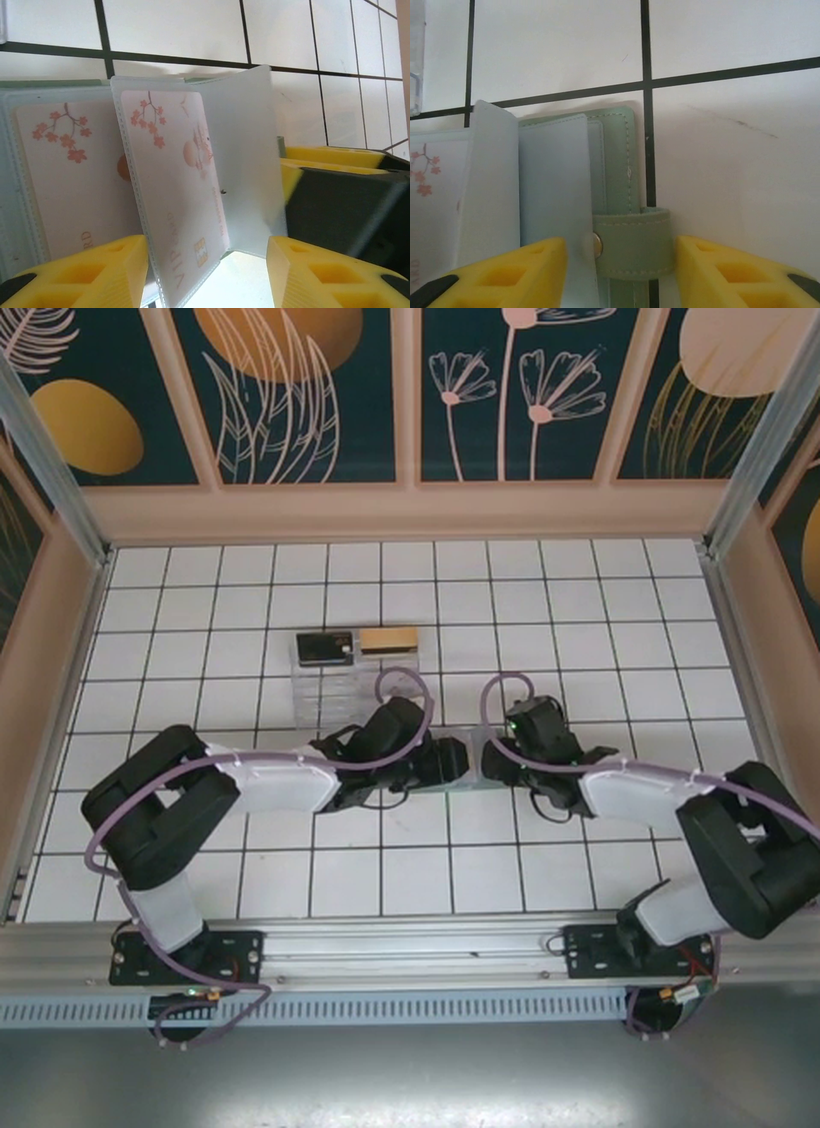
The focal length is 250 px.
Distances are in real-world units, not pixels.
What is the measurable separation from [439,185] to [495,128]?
5.7 cm

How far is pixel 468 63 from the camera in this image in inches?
5.53

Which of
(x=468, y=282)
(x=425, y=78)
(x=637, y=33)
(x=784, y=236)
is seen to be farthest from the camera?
(x=425, y=78)

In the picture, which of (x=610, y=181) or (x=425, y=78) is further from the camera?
(x=425, y=78)

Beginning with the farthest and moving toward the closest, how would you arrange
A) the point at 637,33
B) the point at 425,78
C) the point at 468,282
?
the point at 425,78 → the point at 637,33 → the point at 468,282

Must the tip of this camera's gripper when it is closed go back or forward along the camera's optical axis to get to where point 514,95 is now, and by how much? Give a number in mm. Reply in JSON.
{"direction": "forward", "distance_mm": 35}

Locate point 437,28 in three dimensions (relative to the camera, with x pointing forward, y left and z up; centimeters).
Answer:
(15.1, 10.7, 7.7)

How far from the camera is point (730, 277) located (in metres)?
0.071

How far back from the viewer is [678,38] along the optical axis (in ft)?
0.345

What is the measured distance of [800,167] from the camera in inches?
3.45

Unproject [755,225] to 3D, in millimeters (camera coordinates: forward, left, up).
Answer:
(90, -51, -25)

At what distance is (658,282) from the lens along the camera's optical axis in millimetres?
99

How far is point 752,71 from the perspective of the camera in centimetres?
9.5

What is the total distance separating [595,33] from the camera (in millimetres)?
118

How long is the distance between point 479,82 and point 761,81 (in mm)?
136

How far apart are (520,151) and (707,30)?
0.093 m

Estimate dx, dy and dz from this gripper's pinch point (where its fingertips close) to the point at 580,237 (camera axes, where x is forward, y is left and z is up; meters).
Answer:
(0.002, 0.015, 0.004)

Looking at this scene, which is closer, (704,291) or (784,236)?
(704,291)

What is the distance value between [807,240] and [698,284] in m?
0.046

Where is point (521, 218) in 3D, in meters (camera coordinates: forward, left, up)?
(0.108, 0.040, -0.027)

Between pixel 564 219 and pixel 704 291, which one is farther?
pixel 564 219

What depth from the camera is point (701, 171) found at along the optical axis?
98 millimetres

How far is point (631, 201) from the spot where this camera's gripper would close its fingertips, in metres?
0.019

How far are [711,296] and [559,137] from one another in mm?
74

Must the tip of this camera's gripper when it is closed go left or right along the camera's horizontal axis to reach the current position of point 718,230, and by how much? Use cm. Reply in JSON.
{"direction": "right", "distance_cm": 3.6}

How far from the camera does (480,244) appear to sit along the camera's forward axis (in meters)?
0.087

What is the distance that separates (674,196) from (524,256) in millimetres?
58
